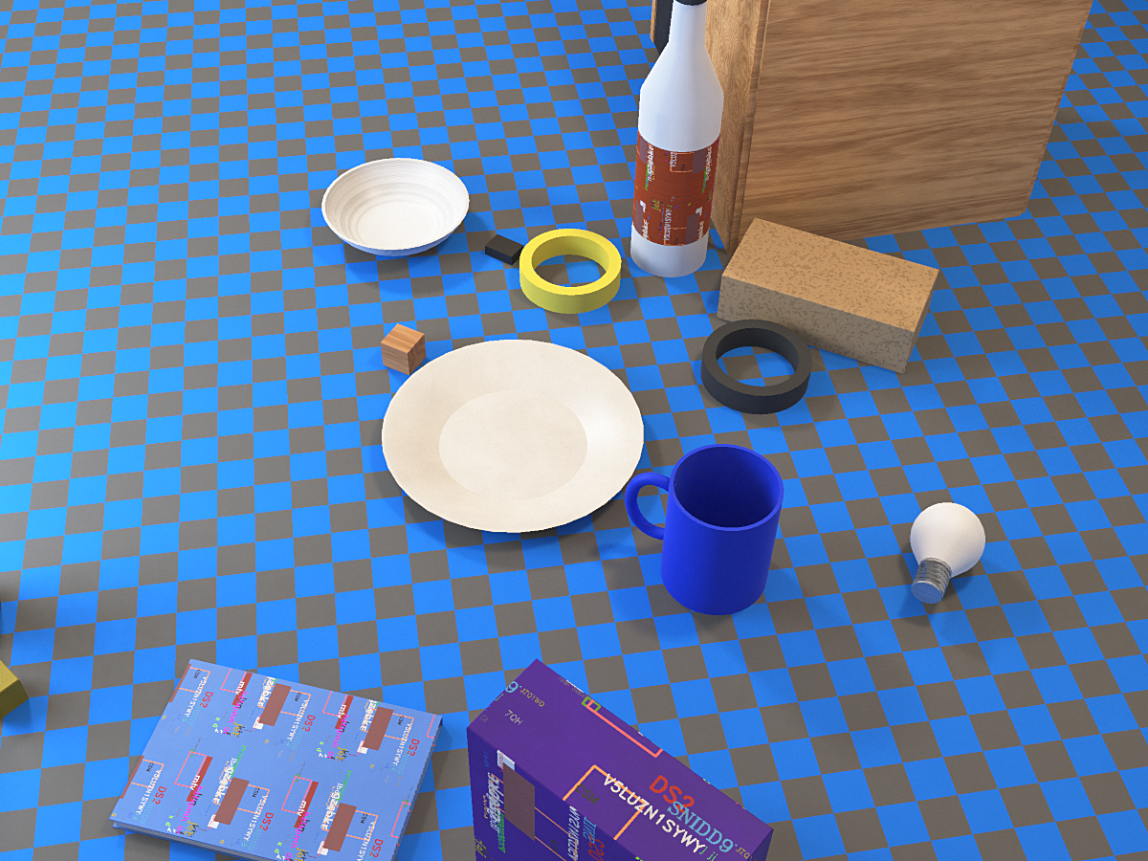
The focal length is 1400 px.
### I'd like the distance from the camera to the box at (828, 293).
1.29 meters

### What's the depth to the plate at (512, 435)?
1.23 meters

### distance camera the cube at (403, 349)
1.26 meters

### Is pixel (343, 238) located more distant from the camera compared to pixel (462, 510)?
yep

### Depth reading at pixel (186, 51)?
1.64 meters

### Depth estimate for pixel (714, 416), please.
1.25 meters

